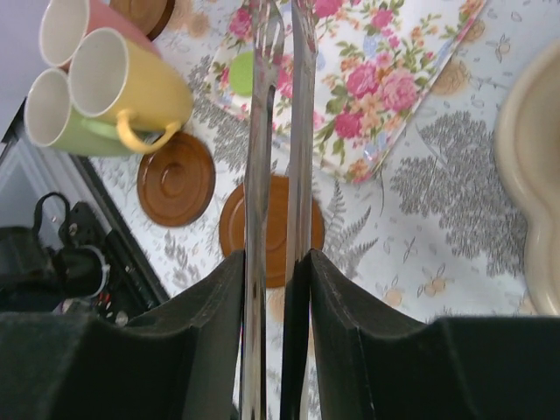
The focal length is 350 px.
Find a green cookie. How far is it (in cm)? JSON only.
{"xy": [241, 65], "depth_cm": 35.2}
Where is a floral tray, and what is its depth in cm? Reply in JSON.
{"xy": [383, 48], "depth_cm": 29.5}
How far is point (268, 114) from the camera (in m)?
0.144
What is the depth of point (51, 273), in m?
0.351
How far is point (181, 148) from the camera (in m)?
0.384
